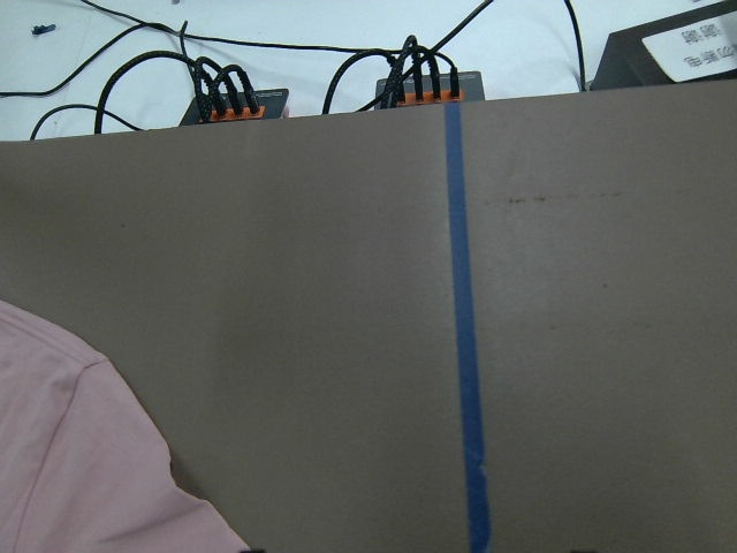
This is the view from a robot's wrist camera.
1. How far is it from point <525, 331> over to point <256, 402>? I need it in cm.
15 centimeters
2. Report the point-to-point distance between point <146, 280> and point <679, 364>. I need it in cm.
30 centimeters
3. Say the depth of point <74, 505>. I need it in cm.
28 centimeters
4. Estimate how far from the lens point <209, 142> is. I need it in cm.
37 centimeters
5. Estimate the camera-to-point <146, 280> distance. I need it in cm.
33 centimeters
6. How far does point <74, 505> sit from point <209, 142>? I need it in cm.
23 centimeters
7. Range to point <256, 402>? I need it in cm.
29 centimeters
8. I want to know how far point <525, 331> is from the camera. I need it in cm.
28 centimeters
